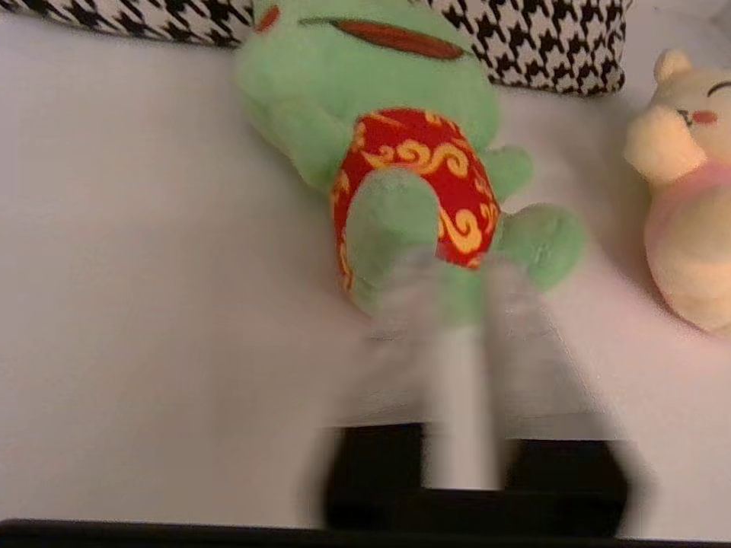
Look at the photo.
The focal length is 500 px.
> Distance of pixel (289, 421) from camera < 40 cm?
yes
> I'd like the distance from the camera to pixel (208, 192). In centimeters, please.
25.3 cm
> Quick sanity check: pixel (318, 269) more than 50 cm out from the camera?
no
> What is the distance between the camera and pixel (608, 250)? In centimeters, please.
28.9 cm
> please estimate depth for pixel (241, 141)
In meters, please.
0.280 m
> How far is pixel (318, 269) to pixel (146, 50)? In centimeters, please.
18.4 cm
